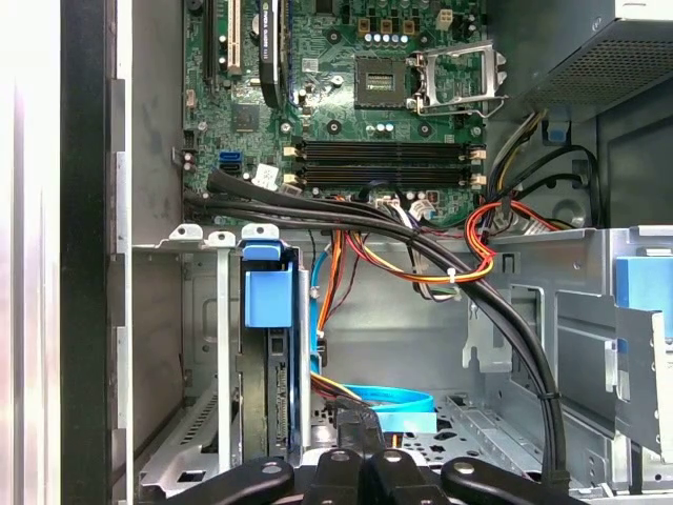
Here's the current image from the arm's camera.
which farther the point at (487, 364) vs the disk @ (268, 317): The point at (487, 364)
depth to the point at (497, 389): 32.3 cm
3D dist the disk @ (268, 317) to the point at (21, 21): 34.9 cm
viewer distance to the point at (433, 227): 33.7 cm
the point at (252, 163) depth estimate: 33.1 cm
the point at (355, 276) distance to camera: 35.6 cm
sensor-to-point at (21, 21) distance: 33.9 cm
